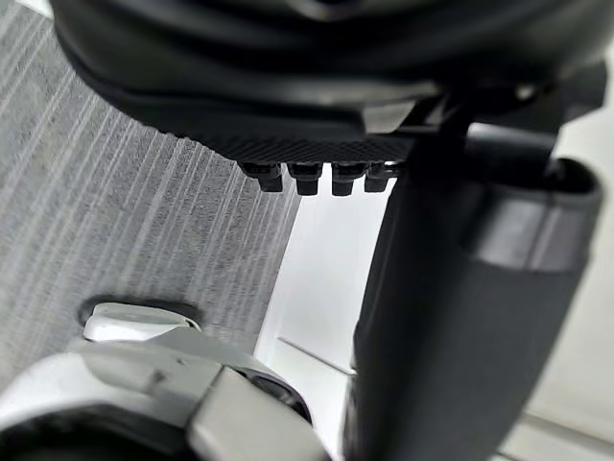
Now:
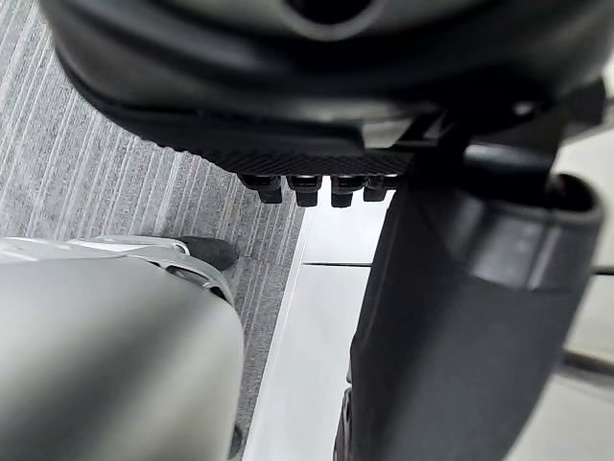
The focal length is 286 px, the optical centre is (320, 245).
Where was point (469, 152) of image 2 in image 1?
moved
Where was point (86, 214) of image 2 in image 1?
[31, 278]
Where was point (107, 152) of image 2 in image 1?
[67, 208]
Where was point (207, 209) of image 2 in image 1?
[177, 274]
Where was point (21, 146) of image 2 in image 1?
out of view
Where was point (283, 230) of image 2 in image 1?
[255, 296]
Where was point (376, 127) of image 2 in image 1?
moved
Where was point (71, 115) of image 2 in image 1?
[27, 164]
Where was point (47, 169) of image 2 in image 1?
out of view
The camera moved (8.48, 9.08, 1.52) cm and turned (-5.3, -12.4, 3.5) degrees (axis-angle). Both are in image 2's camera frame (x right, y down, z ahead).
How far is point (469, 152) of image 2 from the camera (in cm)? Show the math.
Match in image 1: it moved, so can't triangulate
Estimated depth ≈ 4.9 cm
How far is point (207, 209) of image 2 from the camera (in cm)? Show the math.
Match in image 1: (177, 274)
Lens distortion: small
Corrected for the turn = (177, 274) rotated by (5.3, 12.4, -3.5) degrees = (249, 252)
Shift in y = 252 − 209 = 43 px
Pixels from centre = 252 − 245 = 7 px
Depth = (focal length × move down − pixels from centre × move ahead) / shift = (286 × 9.08 − 7 × 1.52) / 43 = (2596.88 − 10.64) / 43 = 2586.24 / 43 = 60.1 cm
